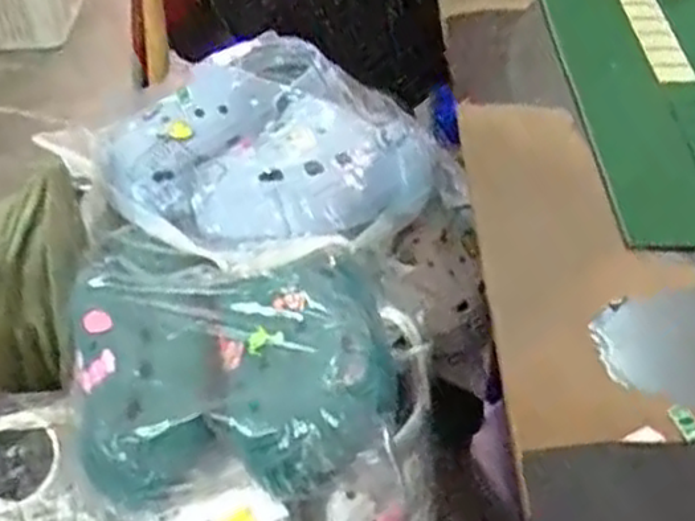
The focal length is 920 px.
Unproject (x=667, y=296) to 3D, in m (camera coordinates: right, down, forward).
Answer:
(0.236, 0.027, 0.674)

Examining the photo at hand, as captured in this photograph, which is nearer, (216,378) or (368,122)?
(216,378)

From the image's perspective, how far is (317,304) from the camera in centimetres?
68.1

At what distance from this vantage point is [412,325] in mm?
789

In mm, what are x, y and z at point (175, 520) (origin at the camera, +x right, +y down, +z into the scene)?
(-132, 199, 703)

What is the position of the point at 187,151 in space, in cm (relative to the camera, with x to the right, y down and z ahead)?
(-14.1, -9.6, 80.9)

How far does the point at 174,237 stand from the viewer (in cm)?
75.8

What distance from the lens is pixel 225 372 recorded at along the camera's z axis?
0.661 m

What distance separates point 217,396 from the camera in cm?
65.0

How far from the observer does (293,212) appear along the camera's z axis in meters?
0.750

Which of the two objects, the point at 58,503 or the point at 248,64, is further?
the point at 248,64

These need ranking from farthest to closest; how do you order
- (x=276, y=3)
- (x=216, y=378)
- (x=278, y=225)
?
1. (x=276, y=3)
2. (x=278, y=225)
3. (x=216, y=378)

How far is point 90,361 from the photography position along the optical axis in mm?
671

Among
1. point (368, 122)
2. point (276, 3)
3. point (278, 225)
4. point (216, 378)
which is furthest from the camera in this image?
point (276, 3)

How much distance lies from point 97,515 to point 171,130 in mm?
328

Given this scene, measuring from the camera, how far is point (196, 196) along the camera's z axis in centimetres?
75.2

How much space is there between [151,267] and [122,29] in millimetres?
1368

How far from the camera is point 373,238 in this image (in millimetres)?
808

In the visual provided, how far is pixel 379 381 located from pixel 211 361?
12.7 cm

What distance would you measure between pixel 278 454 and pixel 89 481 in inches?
7.04

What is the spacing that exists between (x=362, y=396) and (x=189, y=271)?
0.567 ft

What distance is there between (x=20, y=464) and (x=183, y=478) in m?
0.170

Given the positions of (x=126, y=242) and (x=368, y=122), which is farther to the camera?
(x=368, y=122)
